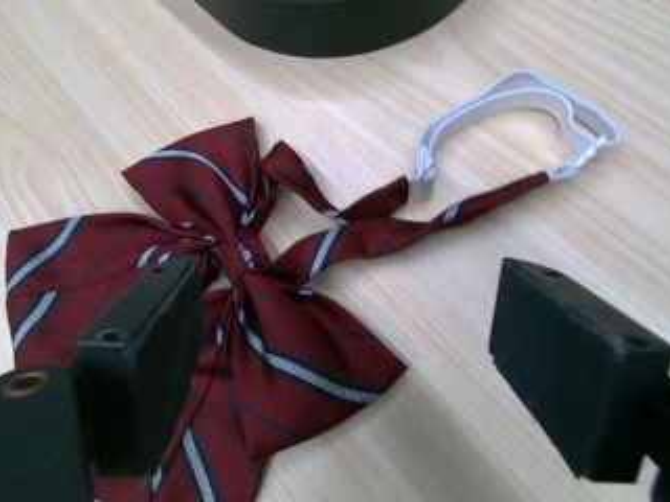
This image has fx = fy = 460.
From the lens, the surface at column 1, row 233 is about 19.0 centimeters away.
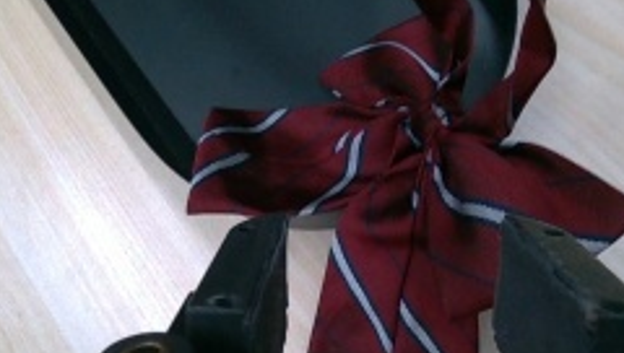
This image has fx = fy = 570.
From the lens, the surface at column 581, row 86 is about 22.2 centimeters away.
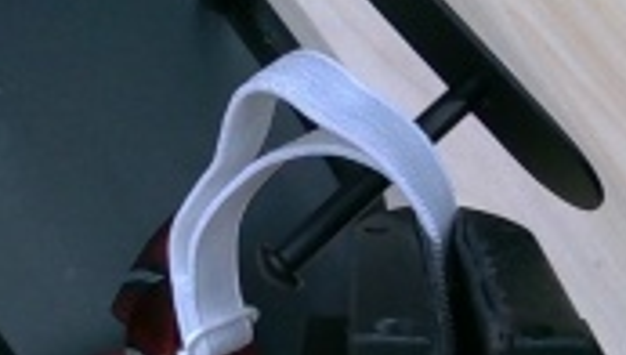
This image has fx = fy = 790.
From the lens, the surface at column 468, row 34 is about 10.7 centimeters away.
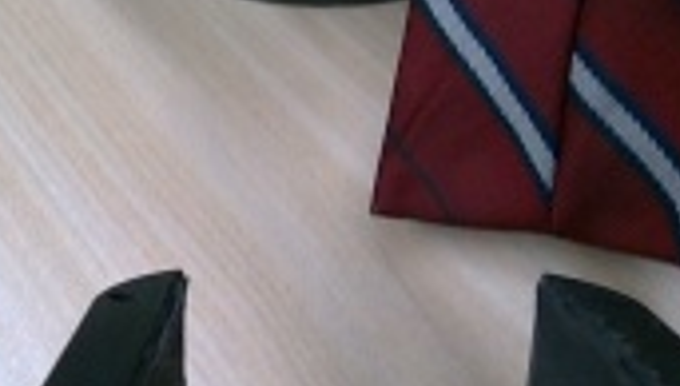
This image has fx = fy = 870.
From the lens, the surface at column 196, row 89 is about 18.2 centimeters away.
